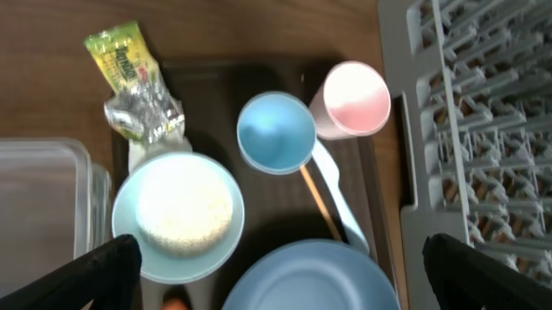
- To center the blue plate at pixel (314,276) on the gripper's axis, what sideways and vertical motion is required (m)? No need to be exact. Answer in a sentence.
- The alignment correction needed for the blue plate at pixel (314,276) in the tool frame is 0.04 metres to the right and 0.22 metres down.
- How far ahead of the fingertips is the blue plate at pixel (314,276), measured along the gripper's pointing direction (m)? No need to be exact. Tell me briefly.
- Estimated 0.17 metres.
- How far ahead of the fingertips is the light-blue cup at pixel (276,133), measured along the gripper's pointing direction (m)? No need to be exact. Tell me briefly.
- Estimated 0.25 metres.
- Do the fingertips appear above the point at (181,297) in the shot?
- Yes.
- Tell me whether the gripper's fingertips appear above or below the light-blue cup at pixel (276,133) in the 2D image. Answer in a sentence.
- In the 2D image, the gripper's fingertips are below the light-blue cup at pixel (276,133).
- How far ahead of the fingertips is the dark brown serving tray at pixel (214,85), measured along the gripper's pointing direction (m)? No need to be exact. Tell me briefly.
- Estimated 0.28 metres.
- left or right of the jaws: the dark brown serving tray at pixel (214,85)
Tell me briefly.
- Left, judging by the image.
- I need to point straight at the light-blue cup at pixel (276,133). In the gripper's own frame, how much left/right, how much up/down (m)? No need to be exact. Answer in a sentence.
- Move 0.01 metres to the left and 0.07 metres down.
